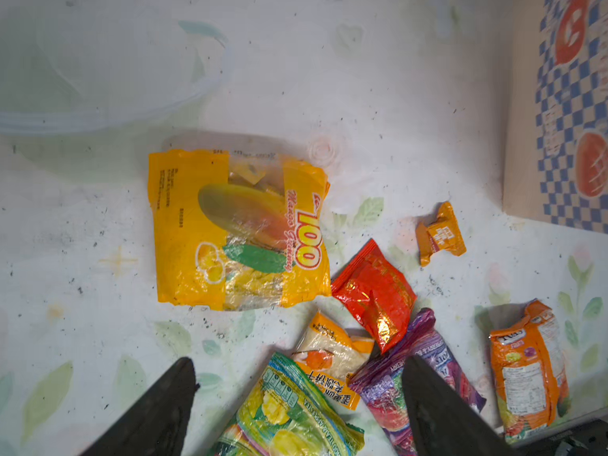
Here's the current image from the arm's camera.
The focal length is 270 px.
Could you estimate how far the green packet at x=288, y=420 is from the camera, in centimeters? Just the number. 26.6
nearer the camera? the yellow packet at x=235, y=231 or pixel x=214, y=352 yellow packet at x=235, y=231
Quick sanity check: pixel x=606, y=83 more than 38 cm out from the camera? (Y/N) N
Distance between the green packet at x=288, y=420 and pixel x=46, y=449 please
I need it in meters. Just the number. 0.214
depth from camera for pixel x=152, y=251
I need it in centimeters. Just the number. 26.9
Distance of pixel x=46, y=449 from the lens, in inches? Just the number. 9.3
